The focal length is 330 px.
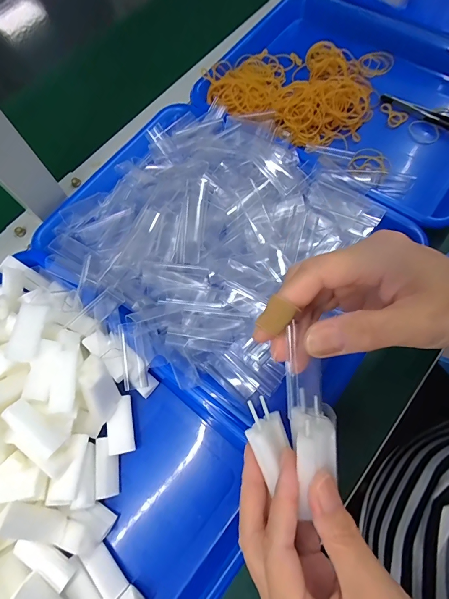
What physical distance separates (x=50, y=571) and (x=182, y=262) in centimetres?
24.6

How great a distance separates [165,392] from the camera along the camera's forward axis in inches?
11.90

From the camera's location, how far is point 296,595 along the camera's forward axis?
0.550ft

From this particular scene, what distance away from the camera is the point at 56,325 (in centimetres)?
29.5

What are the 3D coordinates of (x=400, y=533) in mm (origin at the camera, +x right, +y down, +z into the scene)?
(171, 227, 325)

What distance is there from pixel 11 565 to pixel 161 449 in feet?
0.418

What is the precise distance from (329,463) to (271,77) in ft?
1.409

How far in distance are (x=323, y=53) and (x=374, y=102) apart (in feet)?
0.309

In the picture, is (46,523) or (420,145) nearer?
(46,523)

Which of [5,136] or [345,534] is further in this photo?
[5,136]

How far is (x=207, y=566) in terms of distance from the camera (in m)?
0.274

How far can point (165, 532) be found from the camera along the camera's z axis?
26.9 centimetres

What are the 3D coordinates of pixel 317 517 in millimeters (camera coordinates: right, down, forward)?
(51, 121, 186)

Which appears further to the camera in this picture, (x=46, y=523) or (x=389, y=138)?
(x=389, y=138)

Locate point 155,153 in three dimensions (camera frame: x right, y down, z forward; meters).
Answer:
(-0.071, -0.150, 0.344)

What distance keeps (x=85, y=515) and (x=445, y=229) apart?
404 mm

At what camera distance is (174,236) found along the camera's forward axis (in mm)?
302

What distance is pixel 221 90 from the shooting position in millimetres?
401

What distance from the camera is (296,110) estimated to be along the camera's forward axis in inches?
15.10

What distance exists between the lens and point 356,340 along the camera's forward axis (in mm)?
172

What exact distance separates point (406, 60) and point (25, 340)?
53.3cm

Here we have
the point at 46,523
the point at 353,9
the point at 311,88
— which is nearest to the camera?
the point at 46,523

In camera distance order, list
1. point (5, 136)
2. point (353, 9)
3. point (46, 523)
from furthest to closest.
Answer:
point (353, 9) > point (5, 136) > point (46, 523)
